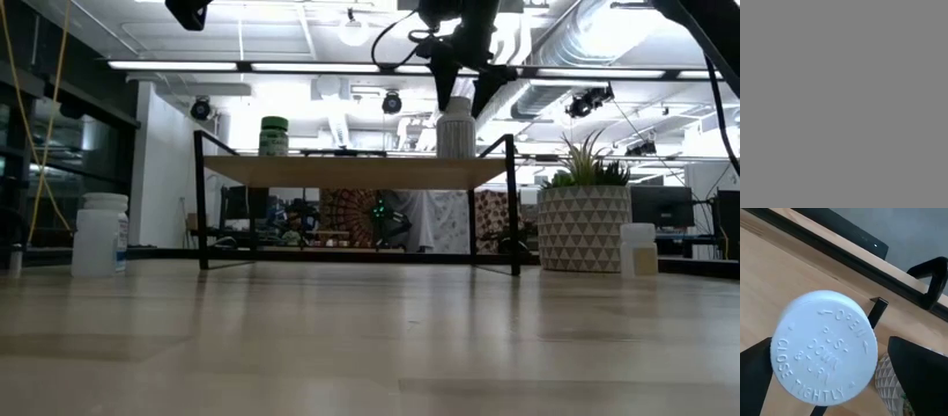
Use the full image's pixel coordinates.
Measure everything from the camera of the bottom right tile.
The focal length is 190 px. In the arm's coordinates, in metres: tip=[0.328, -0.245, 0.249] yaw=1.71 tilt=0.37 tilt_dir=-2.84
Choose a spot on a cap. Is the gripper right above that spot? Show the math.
Cap: at (824, 347)
Where the gripper would land: (835, 344)
Gap right in the image: about -0.006 m
Gap up in the image: about 0.002 m
Image right, in the arm's axes = (cos(yaw), sin(yaw)) = (cos(1.71), sin(1.71)) = (-0.139, 0.990)
Image up, in the arm's axes = (-sin(yaw), cos(yaw)) = (-0.990, -0.139)
Move = gap right * image right + gap up * image up = -0.006 * (-0.139, 0.990) + 0.002 * (-0.990, -0.139) = (-0.001, -0.006) m
New position = tip + move = (0.328, -0.245) + (-0.001, -0.006) = (0.327, -0.251) m
Distance to move = sqrt((-0.001)^2 + (-0.006)^2) = 0.006 m
Lined up (within 0.02 m)? 0.006 < 0.02, so yes
